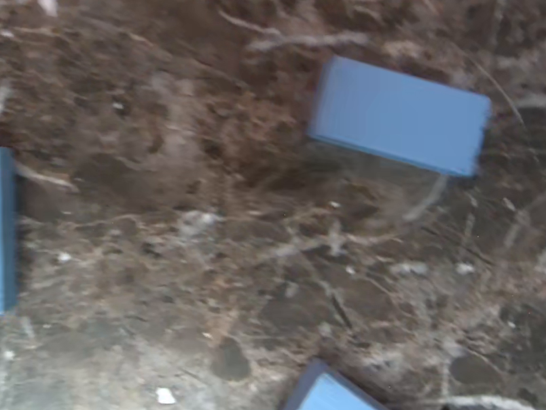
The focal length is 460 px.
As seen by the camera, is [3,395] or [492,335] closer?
[3,395]

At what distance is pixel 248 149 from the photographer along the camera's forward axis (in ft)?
0.605

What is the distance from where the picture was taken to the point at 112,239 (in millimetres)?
178

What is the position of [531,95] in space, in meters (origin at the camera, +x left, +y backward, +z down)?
(-0.100, -0.200, -0.041)

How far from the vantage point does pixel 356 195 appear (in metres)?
0.192

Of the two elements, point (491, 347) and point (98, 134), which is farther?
point (491, 347)

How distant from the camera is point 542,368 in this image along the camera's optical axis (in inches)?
8.19

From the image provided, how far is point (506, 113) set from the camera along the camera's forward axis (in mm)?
199

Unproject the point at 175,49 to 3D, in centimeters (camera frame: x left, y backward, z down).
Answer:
(4.0, -17.7, -5.8)

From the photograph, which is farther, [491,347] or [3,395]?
[491,347]

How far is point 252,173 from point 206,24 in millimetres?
59

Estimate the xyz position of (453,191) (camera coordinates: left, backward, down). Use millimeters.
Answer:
(-70, -198, -6)

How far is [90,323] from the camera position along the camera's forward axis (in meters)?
0.179

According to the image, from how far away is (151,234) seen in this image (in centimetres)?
18.1

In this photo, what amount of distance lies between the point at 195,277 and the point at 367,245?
0.070 m

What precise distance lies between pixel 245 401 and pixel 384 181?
0.100 metres

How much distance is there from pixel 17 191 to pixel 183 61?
3.28 inches

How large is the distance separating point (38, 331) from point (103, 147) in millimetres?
75

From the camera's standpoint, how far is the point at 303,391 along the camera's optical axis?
18.5cm

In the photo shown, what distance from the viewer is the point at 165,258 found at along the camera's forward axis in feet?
0.597
